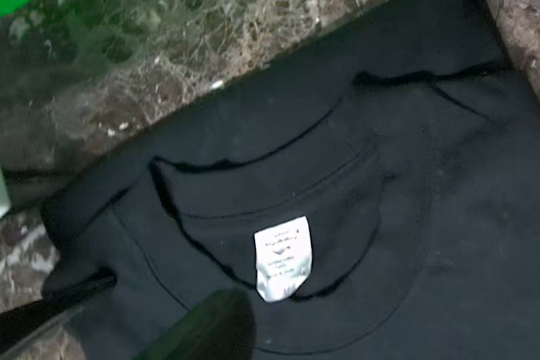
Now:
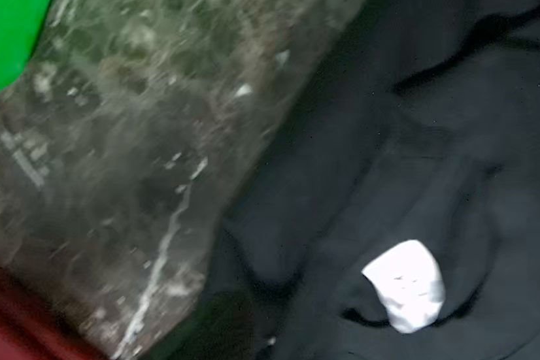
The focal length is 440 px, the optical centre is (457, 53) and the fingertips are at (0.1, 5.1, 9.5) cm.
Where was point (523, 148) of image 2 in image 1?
[417, 166]
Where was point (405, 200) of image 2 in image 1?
[317, 178]
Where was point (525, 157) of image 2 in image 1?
[416, 173]
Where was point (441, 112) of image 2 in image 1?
[376, 114]
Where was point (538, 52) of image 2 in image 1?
[446, 101]
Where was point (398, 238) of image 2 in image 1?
[297, 212]
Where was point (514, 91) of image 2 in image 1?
[425, 122]
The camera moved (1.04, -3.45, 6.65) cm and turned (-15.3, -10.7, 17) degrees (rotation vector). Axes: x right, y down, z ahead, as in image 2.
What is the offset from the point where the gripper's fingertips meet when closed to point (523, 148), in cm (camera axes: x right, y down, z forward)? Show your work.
Same point in image 1: (417, 166)
Lens distortion: small
With the camera's turn undone = (417, 166) rotated by (15.3, 10.7, -17) degrees = (515, 42)
Disparity in y = 42 − 148 = -106 px
Pixels from centre = 42 − 53 = -11 px
Depth = (focal length × move down − pixels from centre × move ahead) / disparity = (440 × (-3.45) − (-11) × 6.65) / (-106) = (-1518 − (-73.15)) / (-106) = -1444.85 / (-106) = 13.6 cm
Right of the camera ≈ 2.1 cm
Down from the camera ≈ 2.8 cm
From the fingertips = (right, down, depth) − fingertips = (2.1, 2.8, 13.6) − (0.1, 5.1, 9.5) = (2.0, -2.3, 4.1) cm
Would the fingertips close on that exact spot? no
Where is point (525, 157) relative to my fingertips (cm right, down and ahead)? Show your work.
Same point in image 1: (416, 173)
Lens distortion: small
With the camera's turn undone = (416, 173) rotated by (15.3, 10.7, -17) degrees = (516, 49)
Disparity in y = 49 − 157 = -108 px
Pixels from centre = 49 − 53 = -4 px
Depth = (focal length × move down − pixels from centre × move ahead) / disparity = (440 × (-3.45) − (-4) × 6.65) / (-108) = (-1518 − (-26.6)) / (-108) = -1491.4 / (-108) = 13.8 cm
Right of the camera ≈ 2.2 cm
Down from the camera ≈ 3.0 cm
From the fingertips = (right, down, depth) − fingertips = (2.2, 3.0, 13.8) − (0.1, 5.1, 9.5) = (2.1, -2.1, 4.3) cm
Would the fingertips close on that exact spot? no
